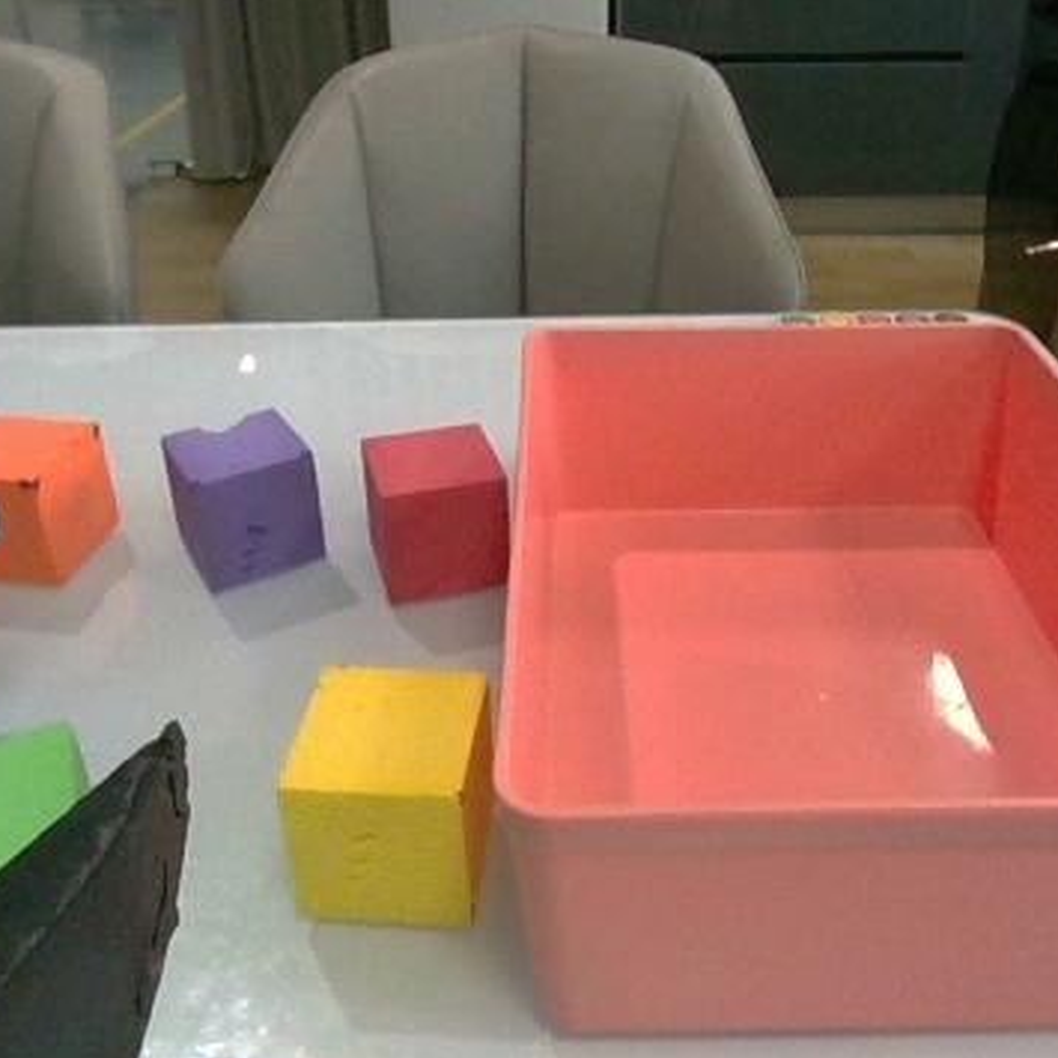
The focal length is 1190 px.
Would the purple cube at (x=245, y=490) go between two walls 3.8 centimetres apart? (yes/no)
no

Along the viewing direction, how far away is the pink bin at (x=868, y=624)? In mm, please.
roughly 543 millimetres

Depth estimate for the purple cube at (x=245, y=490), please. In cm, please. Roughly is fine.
roughly 56 centimetres

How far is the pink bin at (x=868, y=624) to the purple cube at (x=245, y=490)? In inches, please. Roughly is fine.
roughly 12 inches

